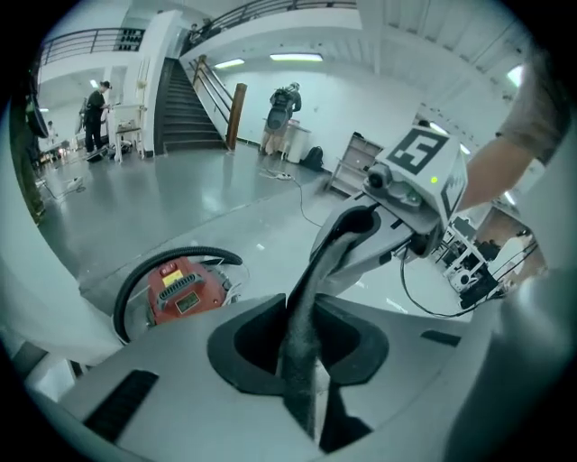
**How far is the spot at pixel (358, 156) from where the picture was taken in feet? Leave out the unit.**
7.8

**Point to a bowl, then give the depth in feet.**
No bowl in this image.

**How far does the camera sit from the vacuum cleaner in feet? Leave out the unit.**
0.9

